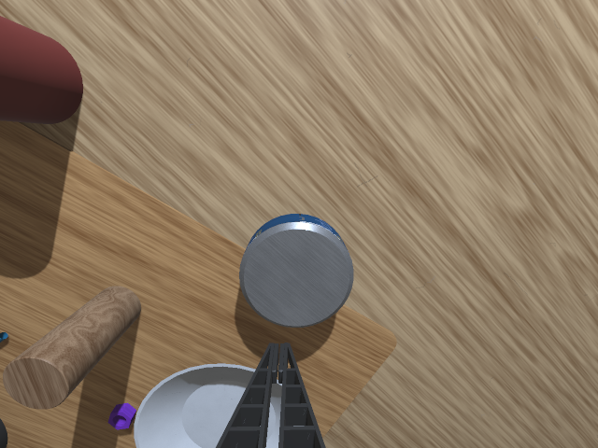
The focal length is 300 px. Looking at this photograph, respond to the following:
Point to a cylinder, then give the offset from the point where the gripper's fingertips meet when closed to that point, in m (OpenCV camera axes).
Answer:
[70,350], offset (-0.129, 0.011, 0.025)

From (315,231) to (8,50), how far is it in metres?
0.20

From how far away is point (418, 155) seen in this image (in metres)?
0.24

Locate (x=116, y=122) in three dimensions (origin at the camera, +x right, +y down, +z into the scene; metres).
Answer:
(-0.136, -0.076, 0.227)

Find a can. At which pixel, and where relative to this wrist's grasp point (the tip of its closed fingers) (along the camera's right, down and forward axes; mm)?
[296,271], offset (9, -32, 59)

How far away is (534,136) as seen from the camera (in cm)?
23.6

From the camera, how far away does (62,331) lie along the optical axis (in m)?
0.20

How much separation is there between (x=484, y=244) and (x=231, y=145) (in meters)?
0.22

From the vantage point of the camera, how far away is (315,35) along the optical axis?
0.706 ft

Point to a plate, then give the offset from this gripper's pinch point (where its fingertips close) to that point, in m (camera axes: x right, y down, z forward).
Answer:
(198, 408), offset (-0.085, 0.108, 0.126)

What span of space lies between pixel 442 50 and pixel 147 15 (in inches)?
8.22

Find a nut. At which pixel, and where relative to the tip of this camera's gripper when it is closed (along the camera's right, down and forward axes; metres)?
(121, 416), offset (-0.160, 0.119, 0.131)

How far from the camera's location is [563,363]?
291 mm

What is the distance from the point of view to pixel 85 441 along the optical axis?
0.30 metres

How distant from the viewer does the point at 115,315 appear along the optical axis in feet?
0.75

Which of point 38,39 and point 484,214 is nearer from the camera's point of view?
point 38,39

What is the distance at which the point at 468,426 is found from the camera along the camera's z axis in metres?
0.31

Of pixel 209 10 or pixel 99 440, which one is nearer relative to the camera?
pixel 209 10

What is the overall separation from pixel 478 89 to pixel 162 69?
0.23 metres

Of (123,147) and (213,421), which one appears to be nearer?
(123,147)

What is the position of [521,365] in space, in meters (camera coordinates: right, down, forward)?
(0.213, 0.135, 0.291)
